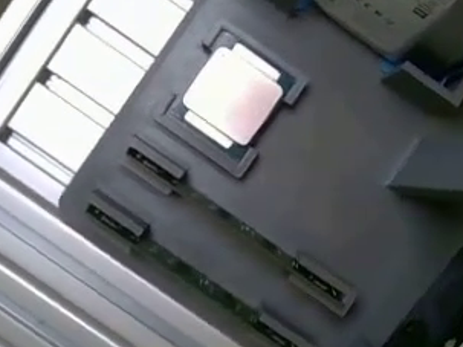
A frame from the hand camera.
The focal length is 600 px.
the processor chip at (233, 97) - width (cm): 4
